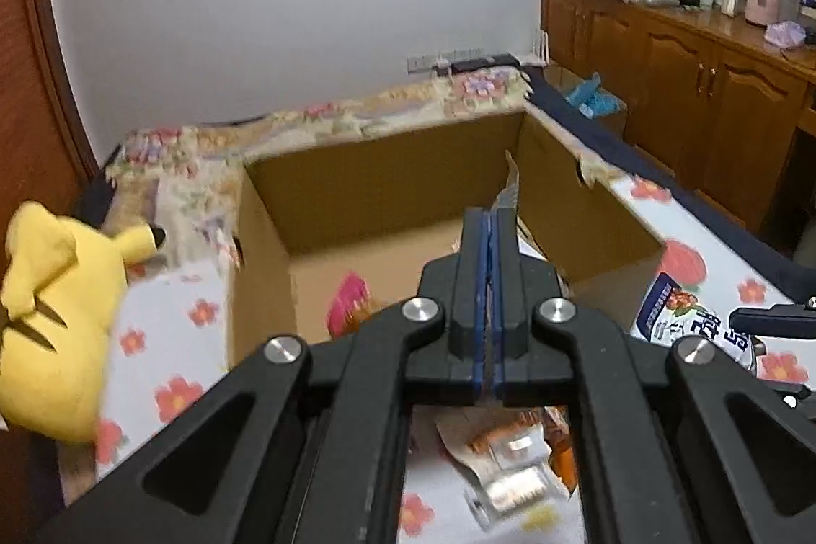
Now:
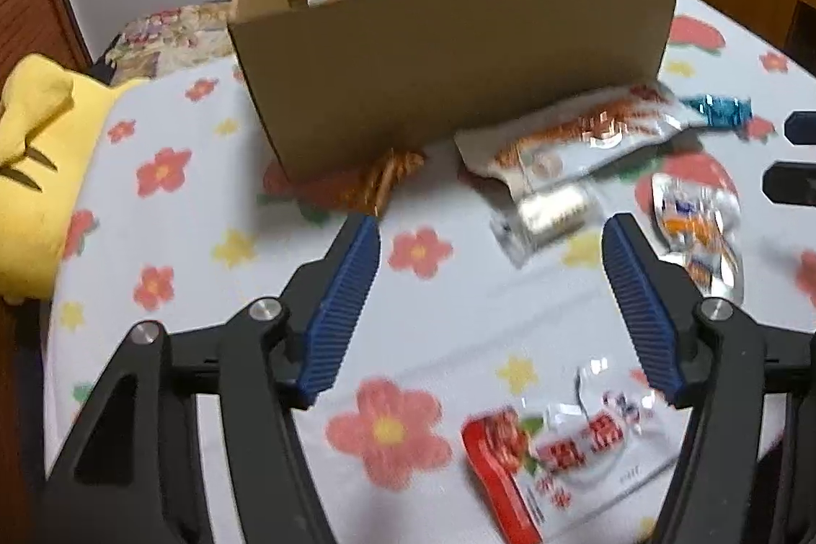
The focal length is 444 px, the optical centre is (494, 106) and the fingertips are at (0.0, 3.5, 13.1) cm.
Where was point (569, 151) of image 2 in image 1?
[534, 437]
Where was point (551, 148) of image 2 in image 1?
[518, 435]
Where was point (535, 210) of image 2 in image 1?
[501, 492]
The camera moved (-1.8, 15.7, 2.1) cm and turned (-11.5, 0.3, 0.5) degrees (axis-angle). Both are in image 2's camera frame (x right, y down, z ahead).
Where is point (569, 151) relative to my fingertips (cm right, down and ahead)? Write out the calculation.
Match in image 1: (534, 437)
Lens distortion: too large to triangulate
Estimated depth ≈ 28.0 cm
Right of the camera = (x - centre x) · depth / focal length = (569 - 494) · 28.0 / 444 = 4.7 cm
Down from the camera = (y - centre y) · depth / focal length = (151 - 106) · 28.0 / 444 = 2.8 cm
Offset = (right, down, depth) - fingertips = (4.7, 2.8, 28.0) - (0.0, 3.5, 13.1) = (4.7, -0.7, 14.9) cm
Between the fingers? no
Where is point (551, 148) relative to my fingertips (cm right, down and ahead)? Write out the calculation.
Match in image 1: (518, 435)
Lens distortion: too large to triangulate
Estimated depth ≈ 28.0 cm
Right of the camera = (x - centre x) · depth / focal length = (551 - 494) · 28.0 / 444 = 3.6 cm
Down from the camera = (y - centre y) · depth / focal length = (148 - 106) · 28.0 / 444 = 2.6 cm
Offset = (right, down, depth) - fingertips = (3.6, 2.6, 28.0) - (0.0, 3.5, 13.1) = (3.6, -0.9, 14.9) cm
Between the fingers? no
